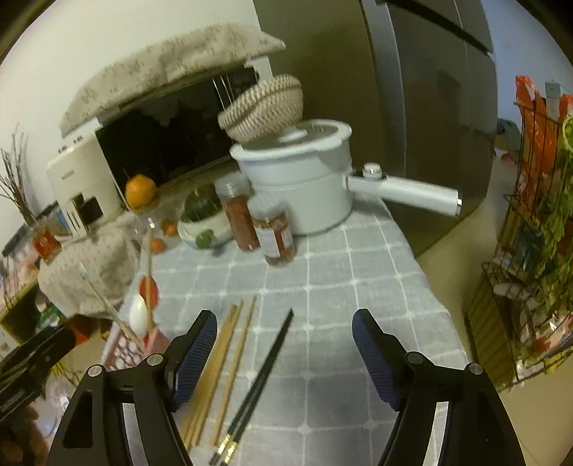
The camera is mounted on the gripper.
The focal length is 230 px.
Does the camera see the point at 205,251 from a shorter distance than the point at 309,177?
No
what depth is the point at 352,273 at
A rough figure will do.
0.35m
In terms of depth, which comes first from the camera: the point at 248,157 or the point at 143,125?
The point at 248,157
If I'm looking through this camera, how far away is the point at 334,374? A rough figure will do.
0.23m
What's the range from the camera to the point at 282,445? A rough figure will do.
0.17m
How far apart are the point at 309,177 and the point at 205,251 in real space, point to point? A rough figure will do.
0.27m
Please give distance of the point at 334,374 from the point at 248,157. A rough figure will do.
0.33m
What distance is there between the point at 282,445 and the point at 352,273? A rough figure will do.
0.27m
